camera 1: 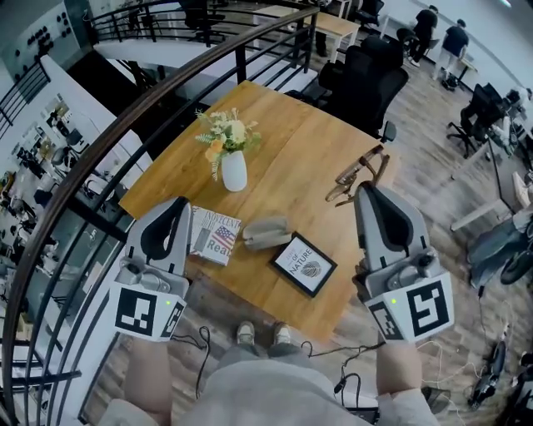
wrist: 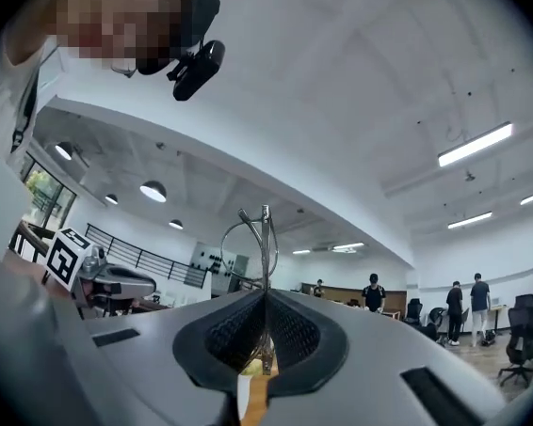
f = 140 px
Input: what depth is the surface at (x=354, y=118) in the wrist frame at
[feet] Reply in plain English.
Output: The surface at (x=354, y=118) in the wrist frame sits about 5.9 ft away.
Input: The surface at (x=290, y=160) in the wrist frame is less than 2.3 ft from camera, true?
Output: Nope
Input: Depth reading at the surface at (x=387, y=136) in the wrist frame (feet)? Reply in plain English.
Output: 5.8 ft from the camera.
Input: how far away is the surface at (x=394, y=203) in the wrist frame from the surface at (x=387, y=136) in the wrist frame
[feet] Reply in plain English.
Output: My estimate is 6.2 ft.
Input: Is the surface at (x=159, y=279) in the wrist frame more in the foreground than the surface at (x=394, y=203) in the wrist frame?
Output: Nope
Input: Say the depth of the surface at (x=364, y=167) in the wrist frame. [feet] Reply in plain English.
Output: Looks like 7.8 ft.
